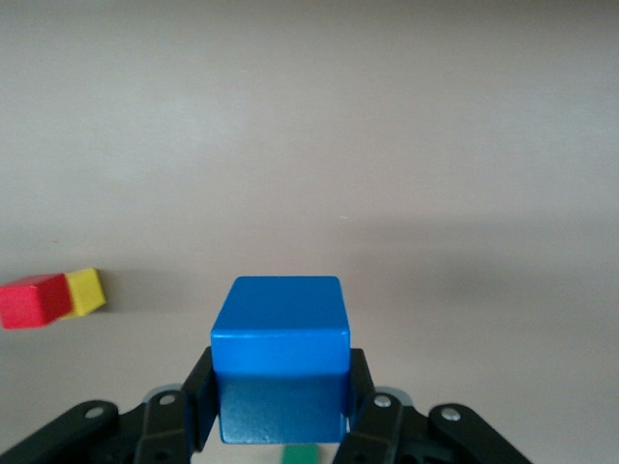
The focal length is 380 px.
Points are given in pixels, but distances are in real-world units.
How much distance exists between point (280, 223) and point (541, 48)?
14.53 inches

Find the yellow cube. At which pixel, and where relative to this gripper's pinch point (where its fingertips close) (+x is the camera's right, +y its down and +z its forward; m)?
(85, 289), offset (-0.277, 0.012, 0.309)

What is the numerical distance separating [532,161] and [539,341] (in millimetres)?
236

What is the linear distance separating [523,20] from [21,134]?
0.622 meters

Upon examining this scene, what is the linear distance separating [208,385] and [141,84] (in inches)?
17.06

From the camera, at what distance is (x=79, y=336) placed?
0.515 m

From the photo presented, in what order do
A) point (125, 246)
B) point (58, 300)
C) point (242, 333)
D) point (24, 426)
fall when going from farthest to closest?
point (24, 426), point (125, 246), point (58, 300), point (242, 333)

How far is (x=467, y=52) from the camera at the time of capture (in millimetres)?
432

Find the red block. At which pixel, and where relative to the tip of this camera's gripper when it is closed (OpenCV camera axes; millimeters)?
[34, 301], offset (-289, 13, 236)

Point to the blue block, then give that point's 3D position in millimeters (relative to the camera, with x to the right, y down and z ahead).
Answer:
[280,363], at (-11, 46, 132)

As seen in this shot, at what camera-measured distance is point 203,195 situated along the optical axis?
1.554ft

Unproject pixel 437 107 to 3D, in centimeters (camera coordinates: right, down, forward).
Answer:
(15.0, -15.0, 44.4)

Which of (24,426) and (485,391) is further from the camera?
(24,426)

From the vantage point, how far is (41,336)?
51.7 centimetres

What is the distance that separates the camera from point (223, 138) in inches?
18.12

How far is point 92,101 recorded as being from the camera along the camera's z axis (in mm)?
458

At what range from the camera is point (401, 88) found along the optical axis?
442 millimetres

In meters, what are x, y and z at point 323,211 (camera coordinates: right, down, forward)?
(0.014, -0.028, 0.471)

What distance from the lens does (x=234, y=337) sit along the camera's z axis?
0.131m

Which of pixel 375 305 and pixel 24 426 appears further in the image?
pixel 24 426
